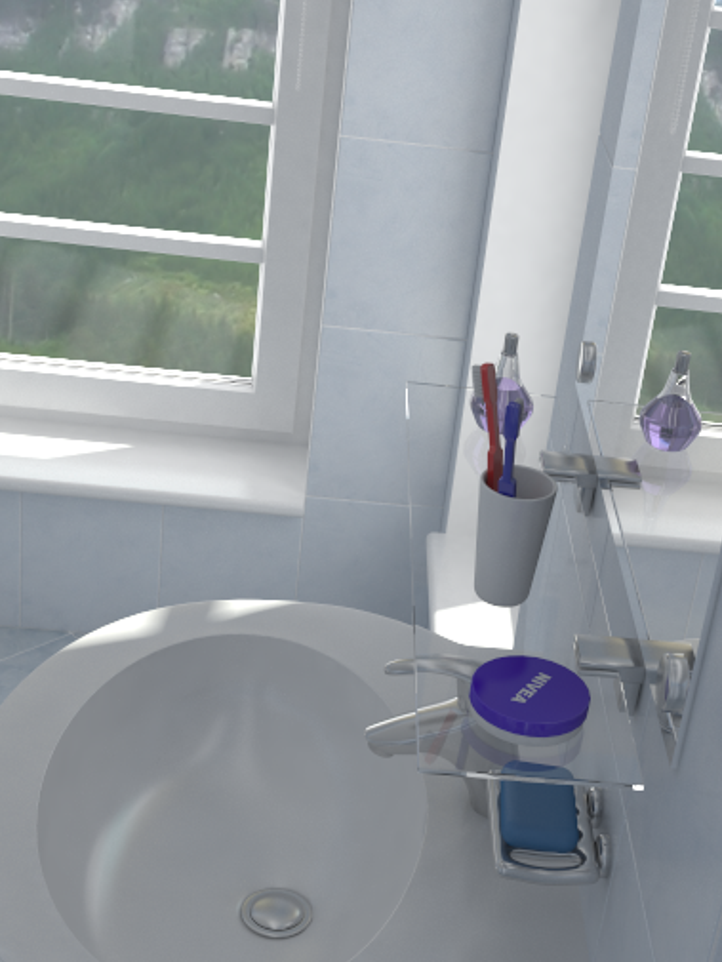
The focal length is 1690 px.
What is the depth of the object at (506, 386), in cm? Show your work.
Endpoints: (517, 334), (479, 429)
Physical size: about 9.4 cm
Size in the image = sqrt((517 - 479)^2 + (429 - 334)^2) = 102 px
Distance = focal length * physical size / size in the image = 1690 * 9.4 / 102 = 155.7 cm
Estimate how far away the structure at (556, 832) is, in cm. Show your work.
Endpoints: (492, 842), (610, 842)
Physical size: about 9.3 cm
Size in the image = 610 - 492 = 118 px
Distance = focal length * physical size / size in the image = 1690 * 9.3 / 118 = 133.2 cm
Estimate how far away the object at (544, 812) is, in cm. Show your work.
Endpoints: (498, 815), (577, 815)
Physical size: about 6.2 cm
Size in the image = 577 - 498 = 79 px
Distance = focal length * physical size / size in the image = 1690 * 6.2 / 79 = 132.6 cm
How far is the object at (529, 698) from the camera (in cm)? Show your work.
Endpoints: (469, 698), (590, 699)
Physical size: about 8.3 cm
Size in the image = sqrt((590 - 469)^2 + (699 - 698)^2) = 121 px
Distance = focal length * physical size / size in the image = 1690 * 8.3 / 121 = 115.9 cm
